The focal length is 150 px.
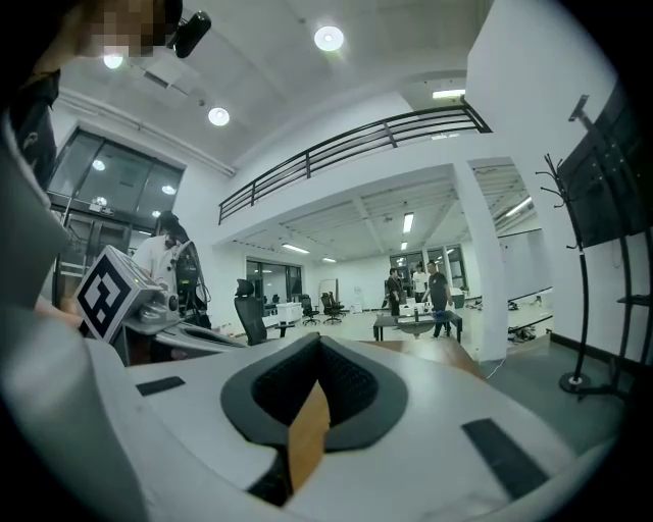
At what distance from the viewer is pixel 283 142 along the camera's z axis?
3.16 m

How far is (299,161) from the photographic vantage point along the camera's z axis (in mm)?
2670

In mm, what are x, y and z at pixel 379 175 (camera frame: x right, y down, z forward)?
(709, -1079, 1779)

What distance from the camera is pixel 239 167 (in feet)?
12.92

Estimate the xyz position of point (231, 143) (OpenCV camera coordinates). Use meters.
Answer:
(-2.478, -3.125, 3.180)

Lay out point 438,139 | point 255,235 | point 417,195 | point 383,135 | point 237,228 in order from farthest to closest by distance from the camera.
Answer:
point 255,235 → point 237,228 → point 417,195 → point 383,135 → point 438,139

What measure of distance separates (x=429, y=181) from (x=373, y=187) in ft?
3.69

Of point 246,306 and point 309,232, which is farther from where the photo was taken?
point 309,232

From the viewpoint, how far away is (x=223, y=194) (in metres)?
4.01

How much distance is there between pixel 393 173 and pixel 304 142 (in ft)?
7.38

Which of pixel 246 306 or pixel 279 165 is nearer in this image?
pixel 246 306

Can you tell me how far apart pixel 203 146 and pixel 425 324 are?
6098 mm

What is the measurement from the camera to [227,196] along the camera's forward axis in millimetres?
4001

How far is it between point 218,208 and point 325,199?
11.650ft

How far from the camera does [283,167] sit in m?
2.87

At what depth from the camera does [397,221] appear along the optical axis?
11.952ft

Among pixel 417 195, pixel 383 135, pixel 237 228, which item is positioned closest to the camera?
pixel 383 135

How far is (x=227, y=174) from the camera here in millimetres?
3976

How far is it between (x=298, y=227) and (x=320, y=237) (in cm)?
92.0

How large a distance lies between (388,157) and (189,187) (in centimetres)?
462.7

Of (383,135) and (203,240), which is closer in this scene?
(383,135)

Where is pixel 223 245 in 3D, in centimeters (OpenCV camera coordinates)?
(-287.9, -42.1, 400.2)

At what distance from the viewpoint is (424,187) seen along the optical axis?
2267 millimetres
